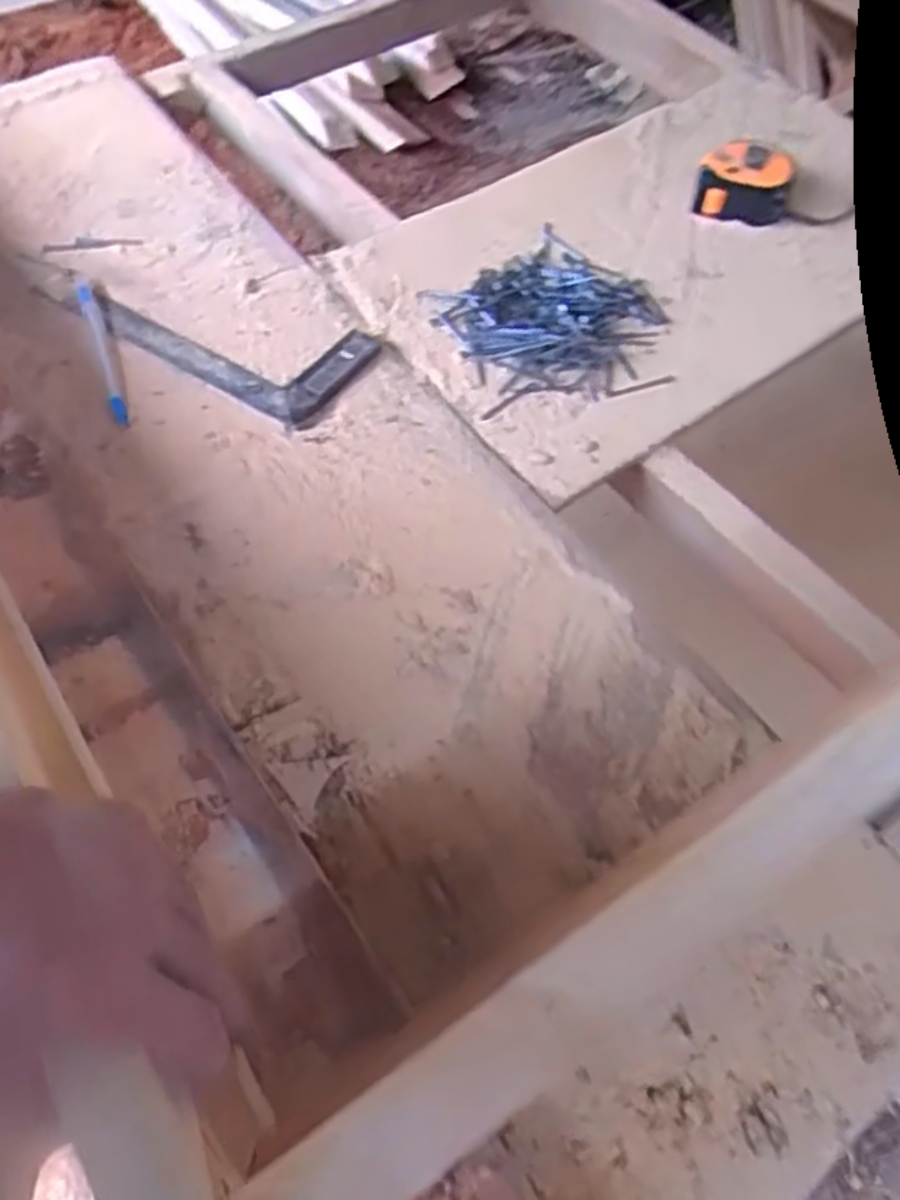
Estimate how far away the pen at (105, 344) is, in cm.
62.8
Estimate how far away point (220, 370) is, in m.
0.643
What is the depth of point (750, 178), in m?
0.710
